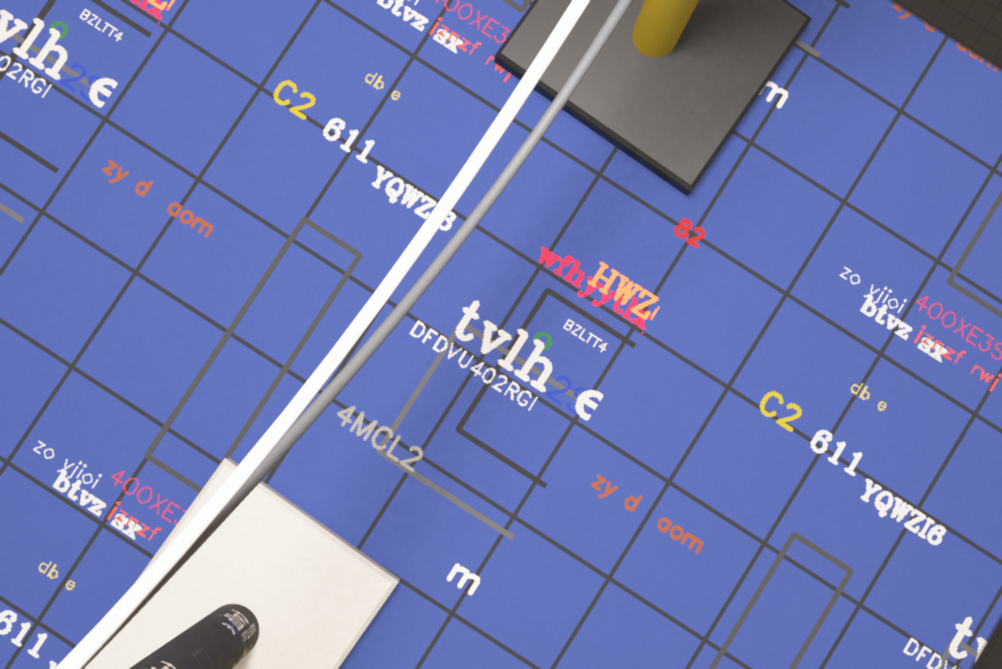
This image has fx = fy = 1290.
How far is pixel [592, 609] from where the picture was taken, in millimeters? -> 570mm.
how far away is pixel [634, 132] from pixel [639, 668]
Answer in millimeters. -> 237mm.
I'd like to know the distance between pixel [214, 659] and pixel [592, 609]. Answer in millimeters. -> 182mm.
